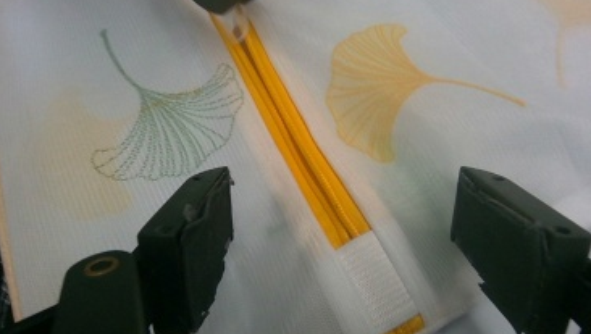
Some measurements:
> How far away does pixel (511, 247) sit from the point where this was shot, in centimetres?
7.0cm
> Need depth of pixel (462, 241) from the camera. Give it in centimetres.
8.7cm
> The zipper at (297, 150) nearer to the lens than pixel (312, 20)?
yes
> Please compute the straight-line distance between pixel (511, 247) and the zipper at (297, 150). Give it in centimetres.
7.2cm
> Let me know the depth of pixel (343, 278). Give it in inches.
4.2in
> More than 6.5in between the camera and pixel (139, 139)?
no
